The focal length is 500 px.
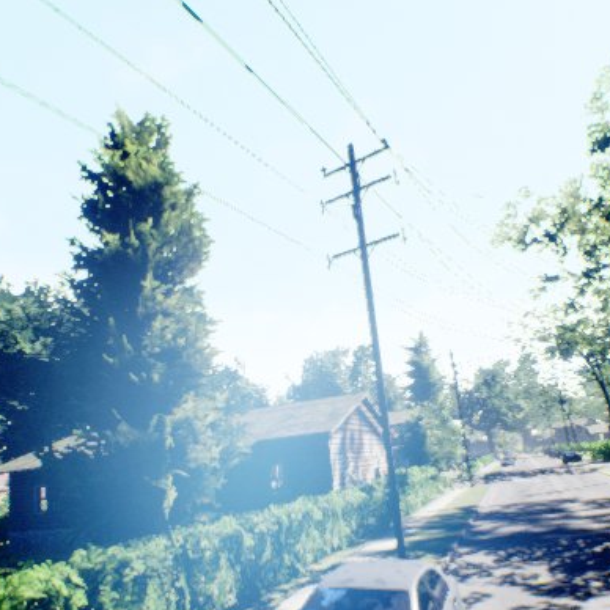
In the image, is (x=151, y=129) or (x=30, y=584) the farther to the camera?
(x=151, y=129)

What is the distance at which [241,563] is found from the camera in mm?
11551

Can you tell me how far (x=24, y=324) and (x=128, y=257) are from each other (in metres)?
29.0

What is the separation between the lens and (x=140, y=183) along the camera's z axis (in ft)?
76.2

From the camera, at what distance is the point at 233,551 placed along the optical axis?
1091cm

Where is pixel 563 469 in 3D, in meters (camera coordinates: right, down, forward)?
(29.15, 18.78, 54.77)

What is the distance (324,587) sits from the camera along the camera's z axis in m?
6.28

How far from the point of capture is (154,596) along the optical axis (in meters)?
8.25

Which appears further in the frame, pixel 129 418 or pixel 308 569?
pixel 129 418

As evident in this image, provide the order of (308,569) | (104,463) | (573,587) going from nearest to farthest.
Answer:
1. (573,587)
2. (308,569)
3. (104,463)

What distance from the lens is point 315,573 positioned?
14076 mm

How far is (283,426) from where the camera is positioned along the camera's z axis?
22.9 m

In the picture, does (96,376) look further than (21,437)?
No

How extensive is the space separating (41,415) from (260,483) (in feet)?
104

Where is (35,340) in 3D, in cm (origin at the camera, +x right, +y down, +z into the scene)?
(-2368, 339, 4400)

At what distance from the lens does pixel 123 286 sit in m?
21.6

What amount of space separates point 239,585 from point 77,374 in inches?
515

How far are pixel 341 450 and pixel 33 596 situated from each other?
1778cm

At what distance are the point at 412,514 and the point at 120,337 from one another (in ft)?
56.2

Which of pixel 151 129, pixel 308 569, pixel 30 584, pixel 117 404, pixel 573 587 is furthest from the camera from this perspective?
pixel 151 129

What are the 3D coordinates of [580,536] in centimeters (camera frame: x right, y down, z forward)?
(907, 768, 1566)

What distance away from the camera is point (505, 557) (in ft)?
45.2

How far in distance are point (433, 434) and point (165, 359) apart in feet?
76.9
